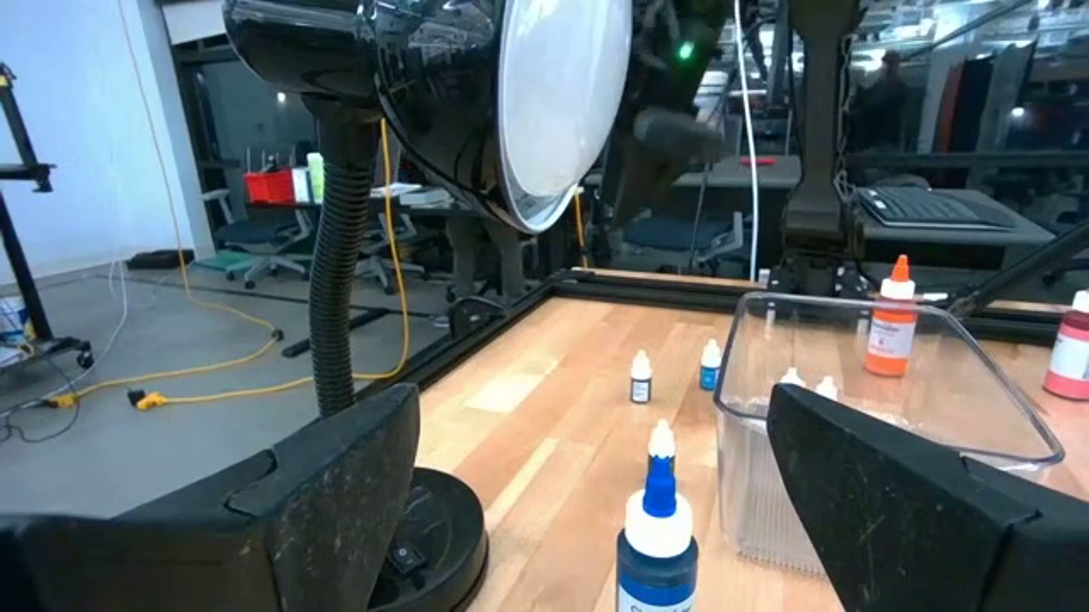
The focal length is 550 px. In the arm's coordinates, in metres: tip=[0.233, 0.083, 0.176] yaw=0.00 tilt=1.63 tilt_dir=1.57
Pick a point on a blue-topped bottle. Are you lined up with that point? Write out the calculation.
Blue-topped bottle: at (655, 527)
Going straight down, the gripper lands: below the picture
Gap right in the picture ~ 0.031 m
Gap up in the picture ~ 0.082 m
Picture right, in the arm's axes = (cos(yaw), sin(yaw)) = (cos(0.00), sin(0.00)) = (1.000, 0.000)
Picture up, in the arm's axes = (-sin(yaw), cos(yaw)) = (0.000, 1.000)
Move = gap right * picture right + gap up * picture up = 0.031 * (1.000, 0.000) + 0.082 * (0.000, 1.000) = (0.031, 0.082) m
Target = tip + move = (0.233, 0.083) + (0.031, 0.082) = (0.264, 0.165) m
Length of the move = sqrt(0.031**2 + 0.082**2) = 0.088 m
Lined up (within 0.02 m)? 0.088 >= 0.02, so no
